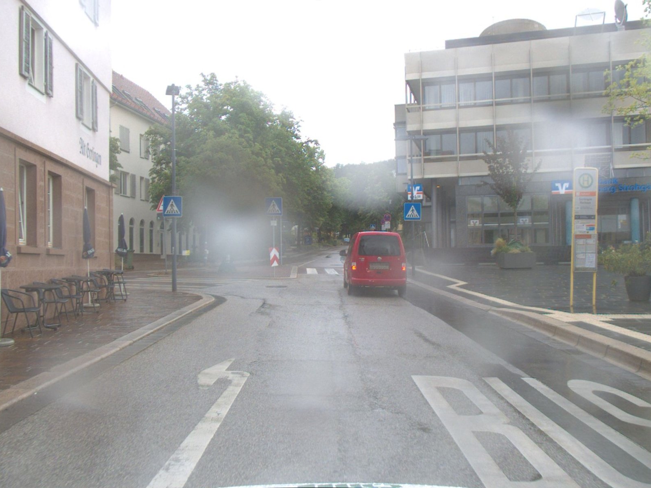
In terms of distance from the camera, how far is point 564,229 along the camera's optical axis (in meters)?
41.2

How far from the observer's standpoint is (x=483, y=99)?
45.9 metres

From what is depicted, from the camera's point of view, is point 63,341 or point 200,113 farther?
point 200,113

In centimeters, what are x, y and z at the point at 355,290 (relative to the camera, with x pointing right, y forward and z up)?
(85, 1870, -126)

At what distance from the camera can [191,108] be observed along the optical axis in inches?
1711

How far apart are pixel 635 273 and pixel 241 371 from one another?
38.5ft

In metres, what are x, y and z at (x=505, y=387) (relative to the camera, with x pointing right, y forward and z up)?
(1.97, 7.24, -1.50)

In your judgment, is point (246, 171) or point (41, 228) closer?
point (41, 228)

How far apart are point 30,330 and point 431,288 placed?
14245mm

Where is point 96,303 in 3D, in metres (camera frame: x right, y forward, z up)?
(-5.50, 15.72, -1.37)

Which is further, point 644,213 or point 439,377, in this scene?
point 644,213

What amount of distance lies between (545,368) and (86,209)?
34.6ft

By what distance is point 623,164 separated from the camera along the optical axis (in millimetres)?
43553

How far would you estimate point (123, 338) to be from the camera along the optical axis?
1028 cm

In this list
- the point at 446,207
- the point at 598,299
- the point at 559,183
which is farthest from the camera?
the point at 446,207

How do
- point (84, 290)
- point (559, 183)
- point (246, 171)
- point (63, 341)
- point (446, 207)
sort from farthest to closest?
point (446, 207) > point (559, 183) > point (246, 171) > point (84, 290) > point (63, 341)

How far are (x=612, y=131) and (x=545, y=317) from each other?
35744 mm

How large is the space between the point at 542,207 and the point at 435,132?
1067 cm

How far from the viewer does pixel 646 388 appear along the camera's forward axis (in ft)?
23.8

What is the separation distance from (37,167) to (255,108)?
32797 millimetres

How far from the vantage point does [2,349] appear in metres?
9.60

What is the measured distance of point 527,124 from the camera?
4605 cm

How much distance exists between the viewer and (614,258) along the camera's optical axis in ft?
52.5
